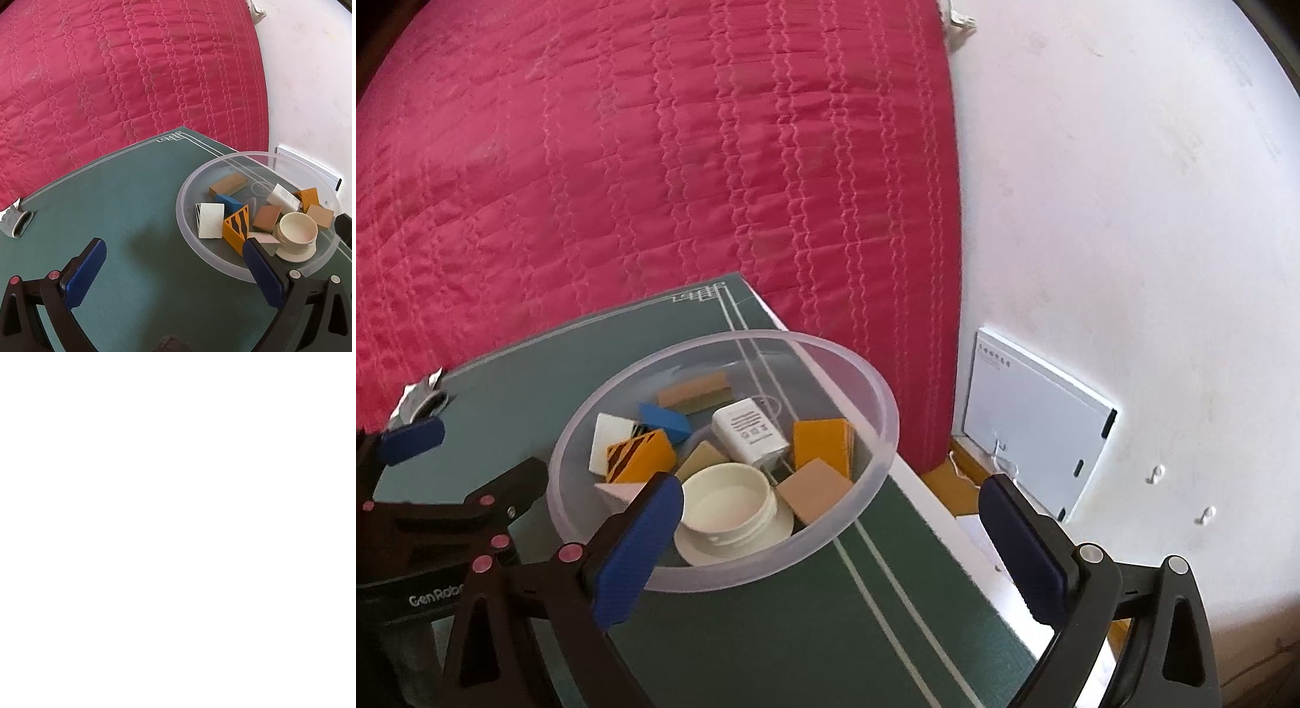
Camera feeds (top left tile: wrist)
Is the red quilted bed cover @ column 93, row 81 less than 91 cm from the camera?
yes

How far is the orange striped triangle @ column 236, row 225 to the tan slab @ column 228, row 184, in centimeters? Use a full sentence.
The estimated distance from the tan slab @ column 228, row 184 to the orange striped triangle @ column 236, row 225 is 9.3 cm.

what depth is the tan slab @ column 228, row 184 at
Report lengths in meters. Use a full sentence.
The distance between the lens and the tan slab @ column 228, row 184 is 0.247 m.

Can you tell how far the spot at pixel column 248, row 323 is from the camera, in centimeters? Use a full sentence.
The camera sees the spot at pixel column 248, row 323 at a depth of 9.5 cm.

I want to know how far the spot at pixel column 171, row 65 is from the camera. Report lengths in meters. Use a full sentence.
The camera is separated from the spot at pixel column 171, row 65 by 0.470 m.

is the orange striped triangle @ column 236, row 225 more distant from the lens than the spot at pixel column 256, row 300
yes

